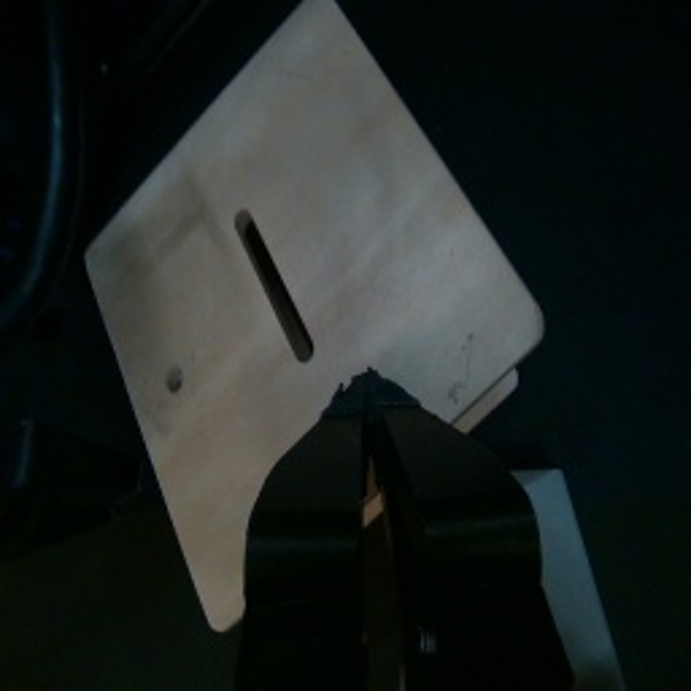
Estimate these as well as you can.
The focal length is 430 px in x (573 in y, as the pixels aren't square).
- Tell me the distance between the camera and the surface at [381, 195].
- 0.164 m.
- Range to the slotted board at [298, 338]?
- 0.170 m.
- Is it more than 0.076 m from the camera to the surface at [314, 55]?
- Yes.
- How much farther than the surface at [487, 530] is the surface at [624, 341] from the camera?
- 0.158 m.
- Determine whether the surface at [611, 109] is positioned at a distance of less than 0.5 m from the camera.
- Yes.
